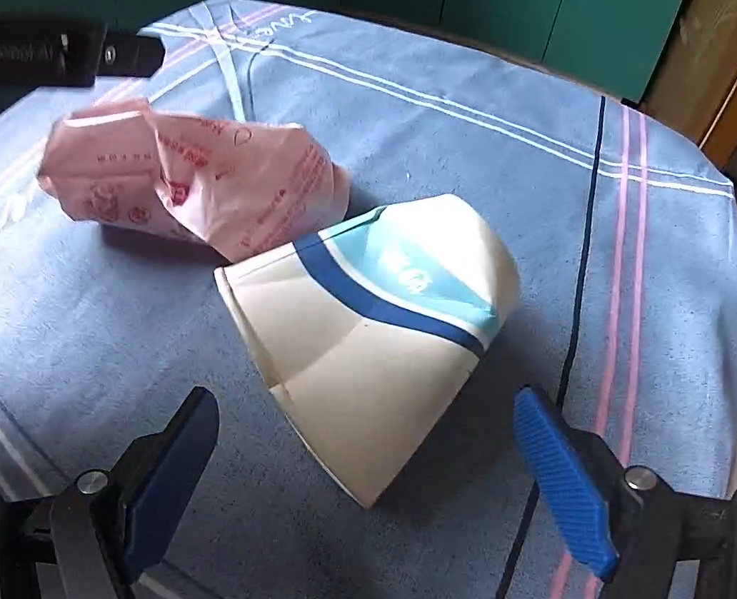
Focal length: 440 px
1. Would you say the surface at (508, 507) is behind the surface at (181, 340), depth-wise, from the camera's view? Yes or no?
No
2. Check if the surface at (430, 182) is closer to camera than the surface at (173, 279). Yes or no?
No
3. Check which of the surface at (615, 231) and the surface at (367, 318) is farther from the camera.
The surface at (615, 231)
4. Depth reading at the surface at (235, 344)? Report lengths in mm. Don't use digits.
One hundred fifty-nine millimetres
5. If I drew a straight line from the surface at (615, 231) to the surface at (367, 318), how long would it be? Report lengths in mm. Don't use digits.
One hundred seventy-two millimetres
